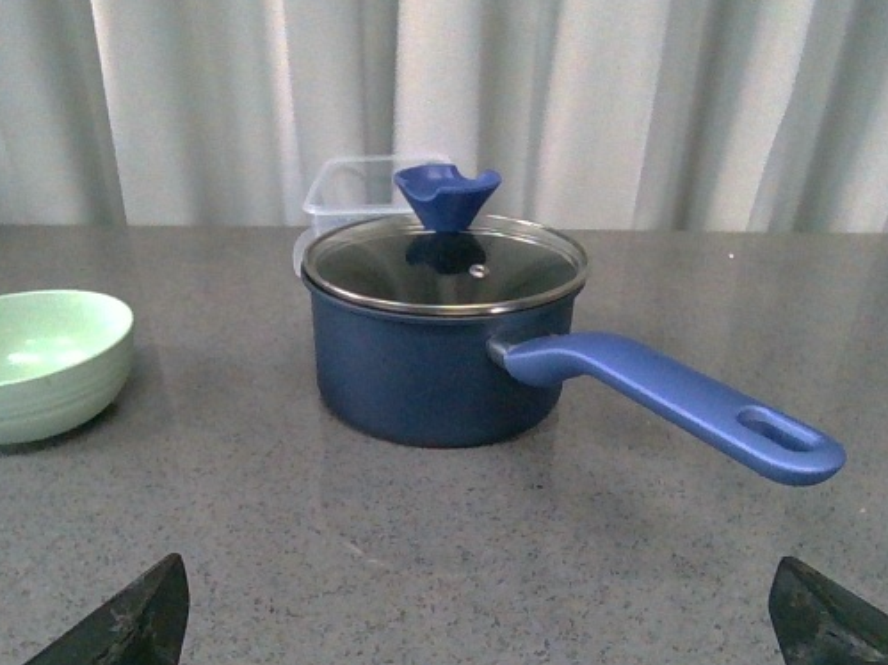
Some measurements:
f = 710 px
Which side of the frame, left or right, is free of the long blue handle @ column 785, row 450?

left

Relative to the long blue handle, is the camera's pointing error a leftward one?

yes

